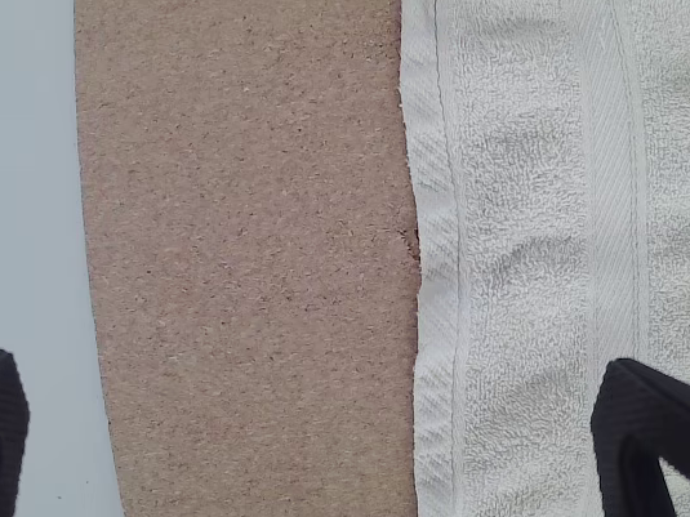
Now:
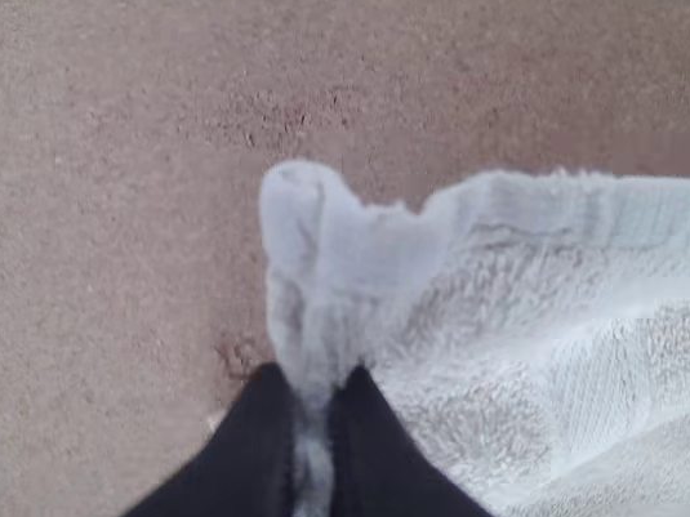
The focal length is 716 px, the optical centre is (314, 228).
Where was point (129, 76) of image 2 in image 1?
[298, 17]
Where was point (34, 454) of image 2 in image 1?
[235, 360]
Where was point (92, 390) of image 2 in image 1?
[291, 284]
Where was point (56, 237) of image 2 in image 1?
[250, 152]
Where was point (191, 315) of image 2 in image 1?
[375, 201]
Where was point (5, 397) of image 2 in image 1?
[207, 307]
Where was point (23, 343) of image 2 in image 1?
[224, 251]
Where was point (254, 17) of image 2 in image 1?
out of view
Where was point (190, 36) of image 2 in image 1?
out of view
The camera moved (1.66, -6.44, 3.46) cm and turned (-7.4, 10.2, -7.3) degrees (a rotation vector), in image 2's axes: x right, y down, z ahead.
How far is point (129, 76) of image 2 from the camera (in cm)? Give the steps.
Same point in image 1: (298, 17)
Lens distortion: too large to triangulate
Estimated depth ≈ 19.3 cm
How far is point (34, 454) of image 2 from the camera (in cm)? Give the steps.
Same point in image 1: (235, 360)
Lens distortion: too large to triangulate
Estimated depth ≈ 20.2 cm
